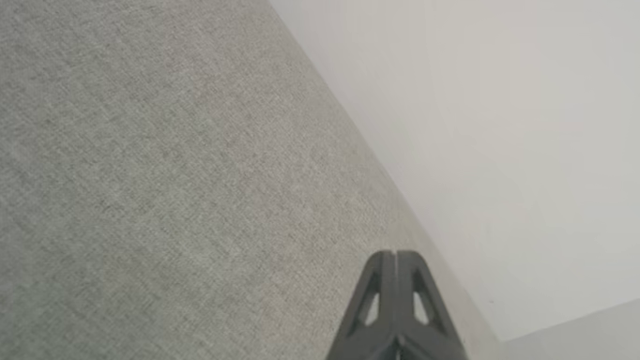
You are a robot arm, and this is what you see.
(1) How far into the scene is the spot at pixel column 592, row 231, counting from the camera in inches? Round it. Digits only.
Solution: 24
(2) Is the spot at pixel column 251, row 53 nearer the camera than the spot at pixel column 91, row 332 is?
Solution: No.
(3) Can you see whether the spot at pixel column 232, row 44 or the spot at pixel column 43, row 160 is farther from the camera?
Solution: spot at pixel column 232, row 44
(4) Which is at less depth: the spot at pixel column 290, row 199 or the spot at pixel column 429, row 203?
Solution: spot at pixel column 290, row 199
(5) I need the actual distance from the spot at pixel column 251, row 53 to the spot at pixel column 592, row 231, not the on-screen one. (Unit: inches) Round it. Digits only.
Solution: 22
